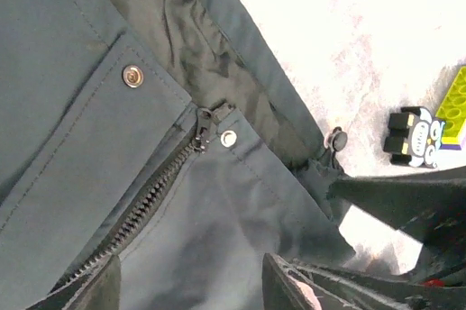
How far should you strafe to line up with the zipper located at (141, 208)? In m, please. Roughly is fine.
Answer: Best guess: 0.03 metres to the left.
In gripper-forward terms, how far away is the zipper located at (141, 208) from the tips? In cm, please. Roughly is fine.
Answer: 6 centimetres from the fingertips.
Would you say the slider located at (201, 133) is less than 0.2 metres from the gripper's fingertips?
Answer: yes
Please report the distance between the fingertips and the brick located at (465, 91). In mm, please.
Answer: approx 395 millimetres
